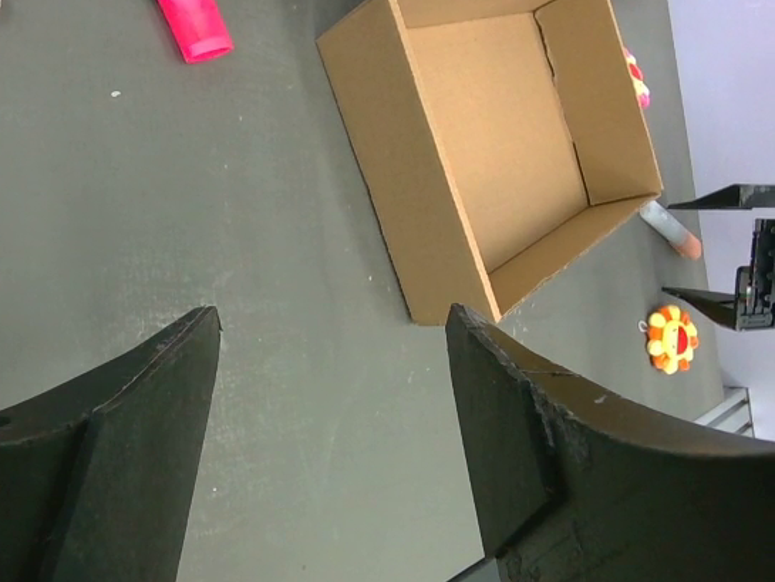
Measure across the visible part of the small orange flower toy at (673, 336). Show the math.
Real size ≈ 6.6 cm
Edges: (673, 306), (673, 373)
Size in the image = 373 − 306 = 67 px
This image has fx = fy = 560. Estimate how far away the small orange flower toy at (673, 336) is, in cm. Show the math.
Depth = focal length × real size ÷ size in the image = 560 × 6.6 ÷ 67 = 55.2 cm
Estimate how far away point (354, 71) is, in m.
0.306
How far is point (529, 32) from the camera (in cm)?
46.8
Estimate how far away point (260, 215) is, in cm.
28.5
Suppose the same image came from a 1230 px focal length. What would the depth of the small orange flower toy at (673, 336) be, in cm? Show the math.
Depth = focal length × real size ÷ size in the image = 1230 × 6.6 ÷ 67 = 121.2 cm
